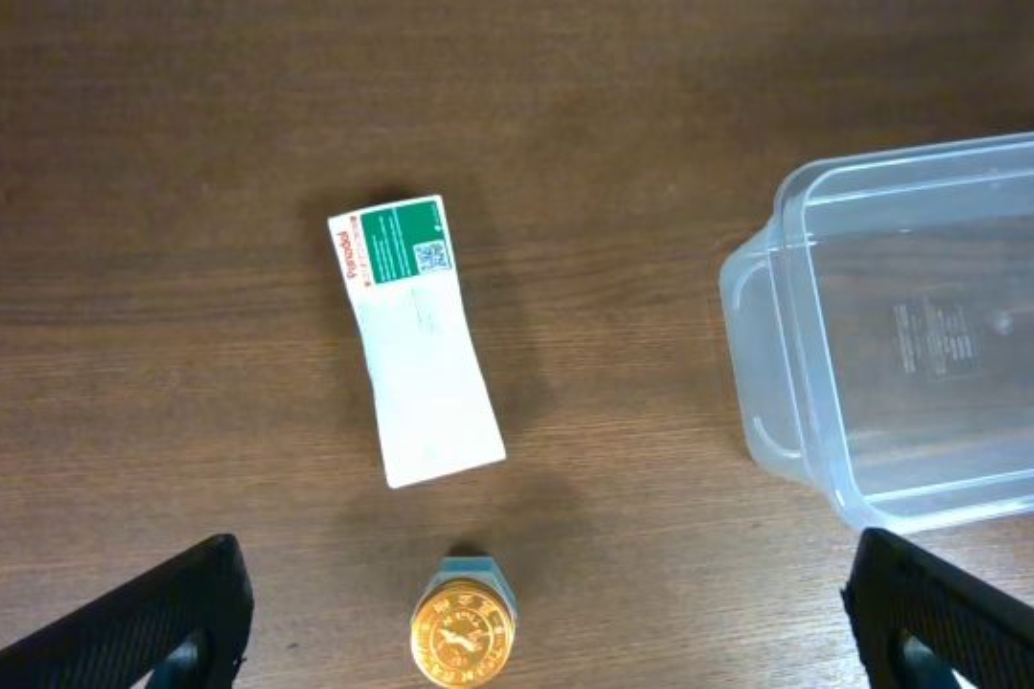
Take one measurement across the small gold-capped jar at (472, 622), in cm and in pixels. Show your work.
Real size ≈ 3.9 cm
Opposite edges: (412, 622), (516, 622)
Size in pixels = 516 - 412 = 104 px
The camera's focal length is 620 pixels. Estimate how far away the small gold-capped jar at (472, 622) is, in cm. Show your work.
Distance = focal length · real size / size in pixels = 620 · 3.9 / 104 = 23.2 cm
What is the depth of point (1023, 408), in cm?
32.2
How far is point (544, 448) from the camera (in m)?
0.297
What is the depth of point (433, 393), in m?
0.260
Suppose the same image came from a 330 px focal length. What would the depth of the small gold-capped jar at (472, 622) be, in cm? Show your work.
Distance = focal length · real size / size in pixels = 330 · 3.9 / 104 = 12.4 cm
